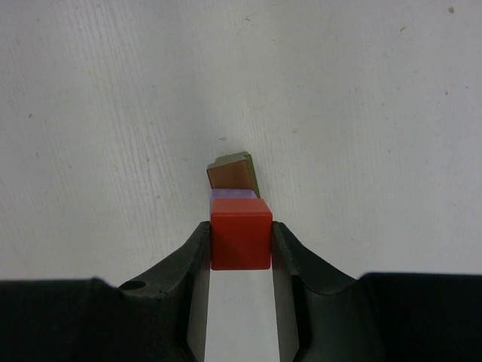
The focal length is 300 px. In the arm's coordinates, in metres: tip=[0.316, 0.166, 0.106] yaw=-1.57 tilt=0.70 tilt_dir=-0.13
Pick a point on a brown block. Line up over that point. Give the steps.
Brown block: at (230, 173)
Spot straight below the gripper: (244, 221)
Gap right in the image ≈ -0.004 m
Gap up in the image ≈ 0.017 m
Image right, in the arm's axes = (cos(yaw), sin(yaw)) = (cos(-1.57), sin(-1.57)) = (0.001, -1.000)
Image up, in the arm's axes = (-sin(yaw), cos(yaw)) = (1.000, 0.001)
Move = gap right × image right + gap up × image up = -0.004 × (0.001, -1.000) + 0.017 × (1.000, 0.001) = (0.017, 0.004) m
Goal = tip + move = (0.316, 0.166) + (0.017, 0.004) = (0.333, 0.170) m
Length of the move = √(0.017² + 0.004²) = 0.017 m
Already lined up (within 0.02 m)? 0.017 < 0.02, so yes
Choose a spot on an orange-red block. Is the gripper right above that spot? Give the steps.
Orange-red block: at (242, 222)
Spot straight below the gripper: (244, 221)
Gap right in the image ≈ -0.002 m
Gap up in the image ≈ 0.003 m
Image right, in the arm's axes = (cos(yaw), sin(yaw)) = (cos(-1.57), sin(-1.57)) = (0.001, -1.000)
Image up, in the arm's axes = (-sin(yaw), cos(yaw)) = (1.000, 0.001)
Move = gap right × image right + gap up × image up = -0.002 × (0.001, -1.000) + 0.003 × (1.000, 0.001) = (0.003, 0.002) m
Goal = tip + move = (0.316, 0.166) + (0.003, 0.002) = (0.319, 0.168) m
Length of the move = √(0.003² + 0.002²) = 0.004 m
Lined up (within 0.02 m)? 0.004 < 0.02, so yes
